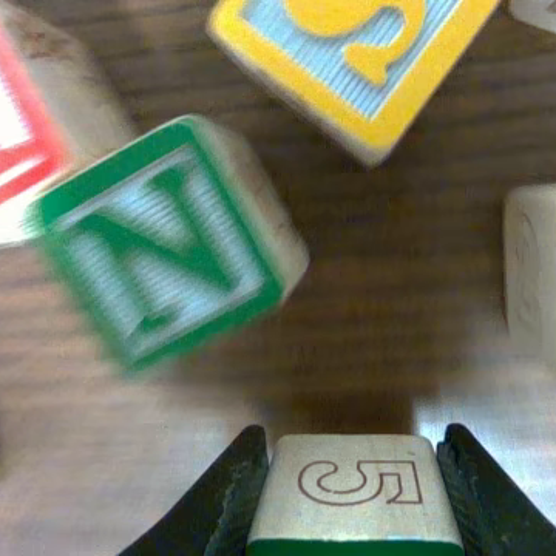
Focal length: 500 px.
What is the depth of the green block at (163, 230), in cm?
7.1
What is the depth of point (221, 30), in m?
0.067
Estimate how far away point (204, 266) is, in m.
0.072
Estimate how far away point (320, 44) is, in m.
0.066
